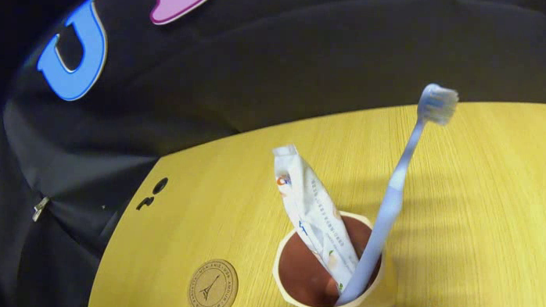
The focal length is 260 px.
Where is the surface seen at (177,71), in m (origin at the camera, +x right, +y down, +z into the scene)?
(-0.171, -0.161, 0.383)

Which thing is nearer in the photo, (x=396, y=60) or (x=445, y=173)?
(x=445, y=173)

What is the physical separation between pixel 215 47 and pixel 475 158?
0.395m

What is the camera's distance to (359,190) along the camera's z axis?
0.284m

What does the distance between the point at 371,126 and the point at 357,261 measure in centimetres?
28.9

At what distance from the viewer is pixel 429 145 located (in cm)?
28.9

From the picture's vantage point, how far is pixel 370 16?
0.825 ft

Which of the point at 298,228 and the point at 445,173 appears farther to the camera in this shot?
the point at 445,173

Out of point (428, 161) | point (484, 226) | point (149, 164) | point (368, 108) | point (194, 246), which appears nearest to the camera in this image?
point (484, 226)

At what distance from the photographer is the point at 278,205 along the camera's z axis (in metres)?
0.331

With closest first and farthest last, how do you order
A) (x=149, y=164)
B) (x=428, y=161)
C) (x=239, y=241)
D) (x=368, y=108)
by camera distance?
1. (x=428, y=161)
2. (x=239, y=241)
3. (x=368, y=108)
4. (x=149, y=164)

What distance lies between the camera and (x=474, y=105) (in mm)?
313

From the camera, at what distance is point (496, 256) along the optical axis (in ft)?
0.454

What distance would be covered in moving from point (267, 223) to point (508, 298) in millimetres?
290

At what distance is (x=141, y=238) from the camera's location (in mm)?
450

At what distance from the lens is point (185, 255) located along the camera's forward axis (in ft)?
1.125

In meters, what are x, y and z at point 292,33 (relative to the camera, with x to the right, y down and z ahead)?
(0.010, -0.182, 0.300)

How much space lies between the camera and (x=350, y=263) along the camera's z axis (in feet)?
0.454

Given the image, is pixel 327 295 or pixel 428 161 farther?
pixel 428 161

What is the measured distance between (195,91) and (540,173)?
53.1cm

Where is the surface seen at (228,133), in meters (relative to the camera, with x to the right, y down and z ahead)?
(-0.096, -0.051, 0.535)

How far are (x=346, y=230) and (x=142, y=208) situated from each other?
55.2 cm

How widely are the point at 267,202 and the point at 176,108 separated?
11.34 inches
